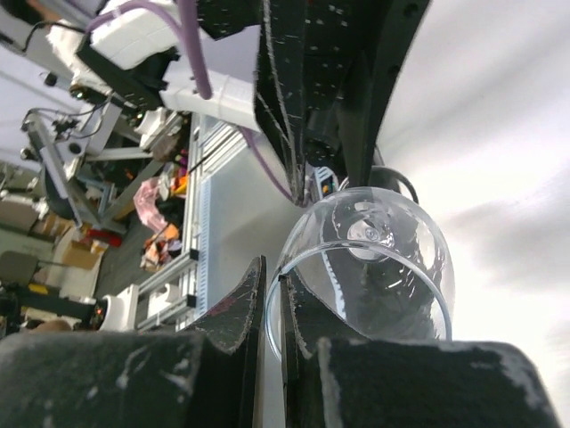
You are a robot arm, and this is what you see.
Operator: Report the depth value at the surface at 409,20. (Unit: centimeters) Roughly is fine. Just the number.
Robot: 18
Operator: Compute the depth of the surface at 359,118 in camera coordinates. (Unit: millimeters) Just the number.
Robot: 220
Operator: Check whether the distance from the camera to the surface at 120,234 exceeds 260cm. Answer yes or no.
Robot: yes
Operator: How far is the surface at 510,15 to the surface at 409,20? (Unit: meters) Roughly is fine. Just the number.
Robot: 0.42
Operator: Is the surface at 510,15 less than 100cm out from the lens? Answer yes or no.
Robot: yes
